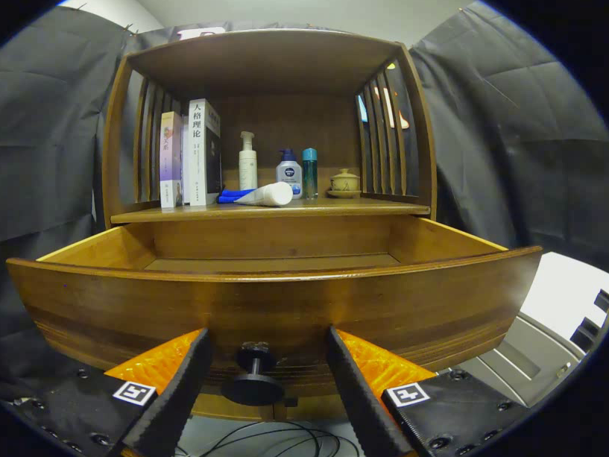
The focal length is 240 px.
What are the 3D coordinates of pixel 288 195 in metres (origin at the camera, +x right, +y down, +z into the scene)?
(-0.023, -0.055, 0.353)

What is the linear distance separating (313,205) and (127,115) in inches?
33.77

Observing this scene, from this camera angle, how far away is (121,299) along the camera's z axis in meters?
0.123

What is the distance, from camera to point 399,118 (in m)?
0.433

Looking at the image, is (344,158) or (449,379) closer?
(449,379)

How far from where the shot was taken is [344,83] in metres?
0.551

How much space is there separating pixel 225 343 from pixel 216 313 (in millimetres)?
28

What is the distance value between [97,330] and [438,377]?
9.04 inches

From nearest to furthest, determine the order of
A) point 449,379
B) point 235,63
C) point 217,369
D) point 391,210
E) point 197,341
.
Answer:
point 449,379
point 197,341
point 217,369
point 391,210
point 235,63

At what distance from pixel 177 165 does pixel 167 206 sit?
0.104 meters

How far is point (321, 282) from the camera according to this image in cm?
13.5

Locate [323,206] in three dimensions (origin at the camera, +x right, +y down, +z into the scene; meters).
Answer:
(0.030, -0.039, 0.370)

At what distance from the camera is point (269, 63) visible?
43.0cm

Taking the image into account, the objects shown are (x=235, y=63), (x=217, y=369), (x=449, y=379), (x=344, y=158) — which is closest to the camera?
(x=449, y=379)

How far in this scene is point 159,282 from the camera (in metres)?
0.124

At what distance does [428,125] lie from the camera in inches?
13.60

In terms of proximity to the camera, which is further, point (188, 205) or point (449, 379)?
point (188, 205)

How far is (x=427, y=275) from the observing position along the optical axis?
0.473 ft

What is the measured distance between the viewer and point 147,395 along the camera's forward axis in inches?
2.09

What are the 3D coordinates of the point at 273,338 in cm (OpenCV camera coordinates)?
(-1.8, 8.1, 14.0)

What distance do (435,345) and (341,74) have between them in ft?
2.123

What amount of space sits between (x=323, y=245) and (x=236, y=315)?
0.347 meters
